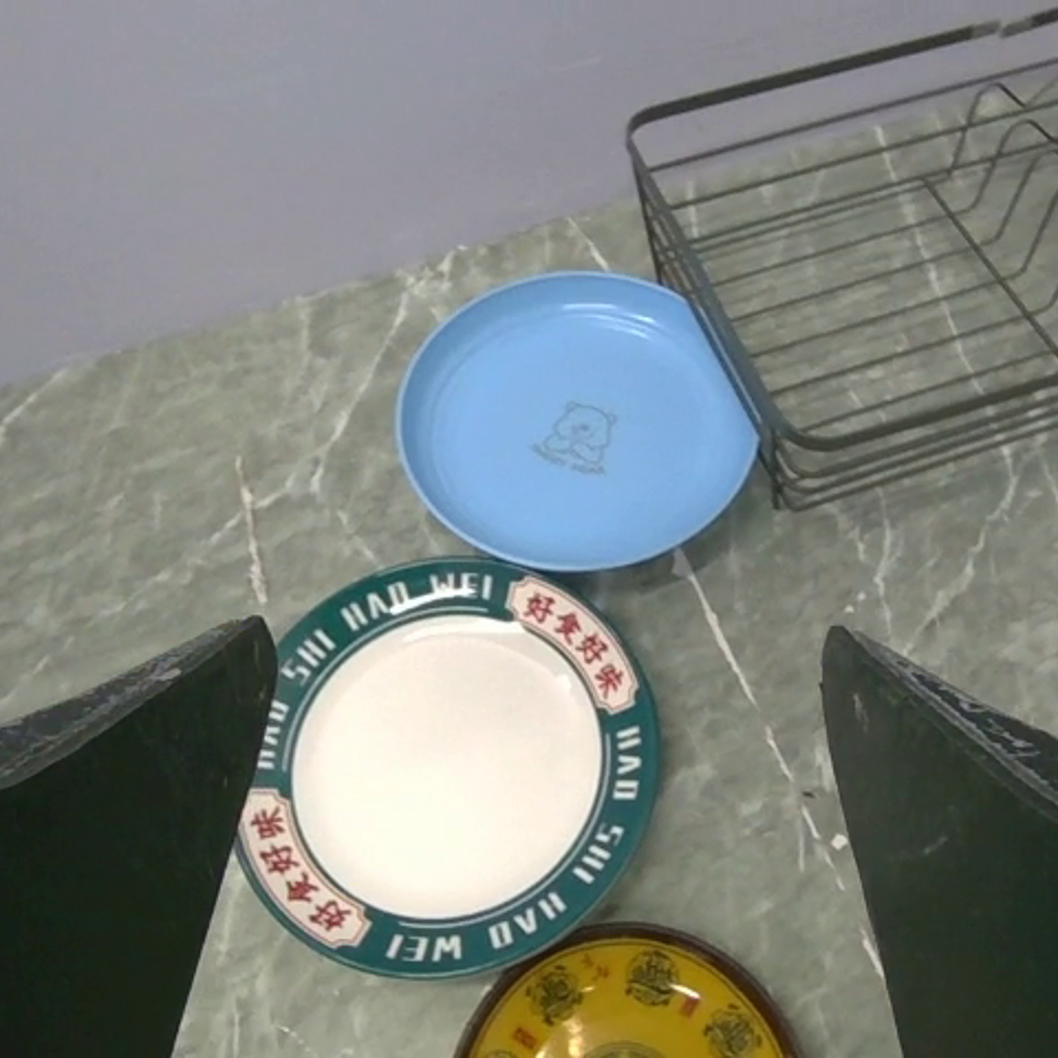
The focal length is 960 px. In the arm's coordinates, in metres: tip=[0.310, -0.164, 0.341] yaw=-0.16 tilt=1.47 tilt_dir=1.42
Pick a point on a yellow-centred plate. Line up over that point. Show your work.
Yellow-centred plate: pixel (622, 1015)
Where the gripper would land: (596, 974)
Error right in the picture ≈ 0.011 m
Error up in the picture ≈ -0.016 m
Picture right, in the arm's axes = (cos(yaw), sin(yaw)) = (cos(-0.16), sin(-0.16)) = (0.987, -0.159)
Picture up, in the arm's axes = (-sin(yaw), cos(yaw)) = (0.159, 0.987)
Move = error right × picture right + error up × picture up = 0.011 × (0.987, -0.159) + (-0.016) × (0.159, 0.987) = (0.008, -0.018) m
Target = tip + move = (0.310, -0.164) + (0.008, -0.018) = (0.318, -0.182) m
Distance to move = √(0.008² + (-0.018)²) = 0.01970 m
Lined up before the move (within 0.02 m)? 0.01970 < 0.02, so yes
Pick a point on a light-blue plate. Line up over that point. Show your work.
Light-blue plate: pixel (578, 422)
Where the gripper would land: (596, 974)
Error right in the picture ≈ -0.012 m
Error up in the picture ≈ 0.287 m
Picture right, in the arm's axes = (cos(yaw), sin(yaw)) = (cos(-0.16), sin(-0.16)) = (0.987, -0.159)
Picture up, in the arm's axes = (-sin(yaw), cos(yaw)) = (0.159, 0.987)
Move = error right × picture right + error up × picture up = -0.012 × (0.987, -0.159) + 0.287 × (0.159, 0.987) = (0.034, 0.285) m
Target = tip + move = (0.310, -0.164) + (0.034, 0.285) = (0.344, 0.121) m
Distance to move = √(0.034² + 0.285²) = 0.287 m
Lined up before the move (within 0.02 m)? 0.287 ≥ 0.02, so no
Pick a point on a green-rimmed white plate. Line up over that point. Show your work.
Green-rimmed white plate: pixel (446, 761)
Where the gripper would land: (596, 974)
Error right in the picture ≈ -0.073 m
Error up in the picture ≈ 0.093 m
Picture right, in the arm's axes = (cos(yaw), sin(yaw)) = (cos(-0.16), sin(-0.16)) = (0.987, -0.159)
Picture up, in the arm's axes = (-sin(yaw), cos(yaw)) = (0.159, 0.987)
Move = error right × picture right + error up × picture up = -0.073 × (0.987, -0.159) + 0.093 × (0.159, 0.987) = (-0.057, 0.103) m
Target = tip + move = (0.310, -0.164) + (-0.057, 0.103) = (0.253, -0.061) m
Distance to move = √((-0.057)² + 0.103²) = 0.118 m
Lined up before the move (within 0.02 m)? 0.118 ≥ 0.02, so no
